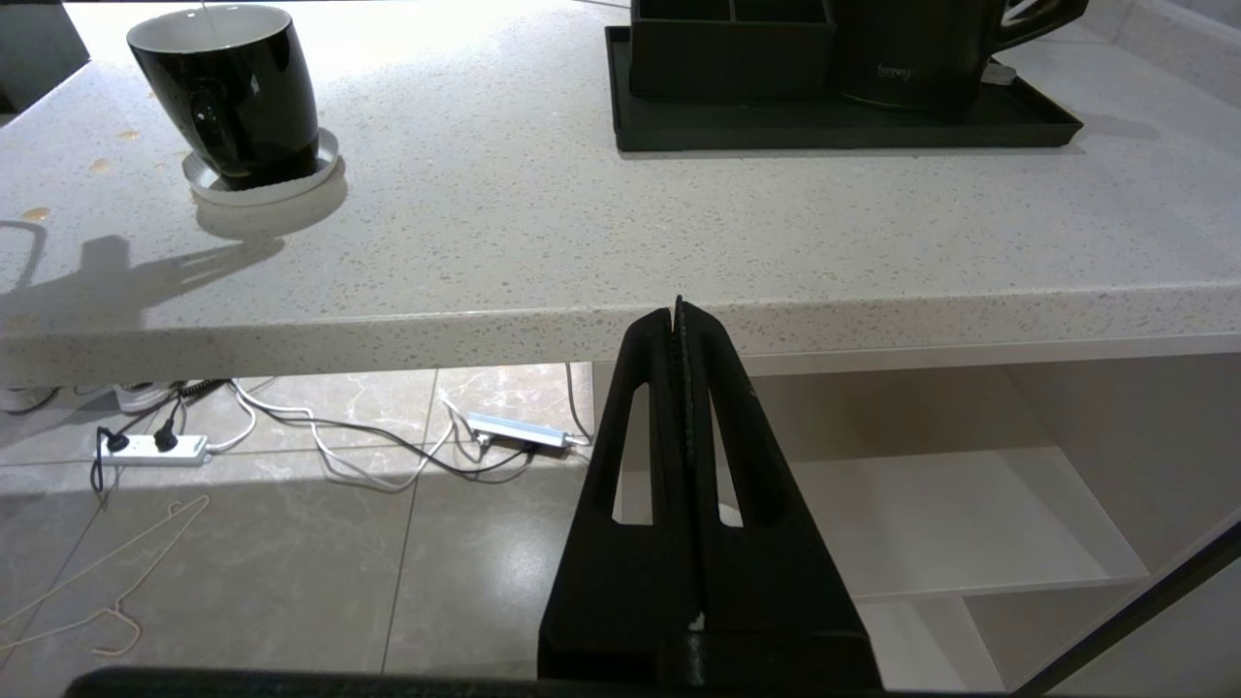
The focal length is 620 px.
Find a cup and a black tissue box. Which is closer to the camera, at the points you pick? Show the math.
Cup: at (221, 61), depth ≈ 34.1 cm
Black tissue box: at (721, 49), depth ≈ 48.7 cm
Compare the depths: 34.1 < 48.7
Closer to the camera: cup
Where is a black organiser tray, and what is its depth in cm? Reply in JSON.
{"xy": [1014, 119], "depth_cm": 48.6}
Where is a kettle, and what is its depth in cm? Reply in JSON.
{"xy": [915, 47], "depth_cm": 47.1}
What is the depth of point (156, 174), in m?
0.433
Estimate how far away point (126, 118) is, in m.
0.504
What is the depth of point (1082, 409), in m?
0.651
